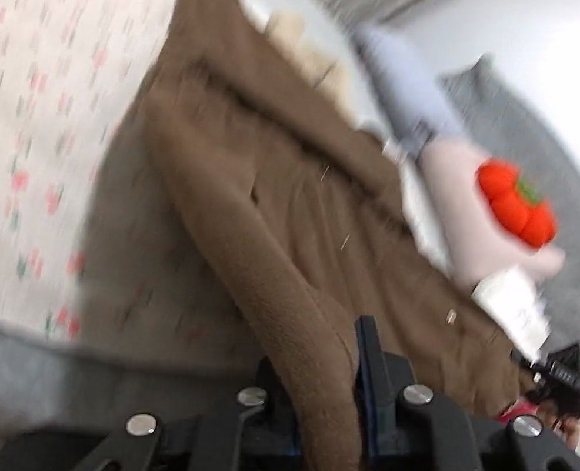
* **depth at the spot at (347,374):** 8.3 centimetres
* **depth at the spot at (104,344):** 15.3 centimetres
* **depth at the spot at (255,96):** 36.9 centimetres
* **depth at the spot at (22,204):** 14.8 centimetres
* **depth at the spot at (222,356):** 20.1 centimetres
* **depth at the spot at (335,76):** 61.5 centimetres
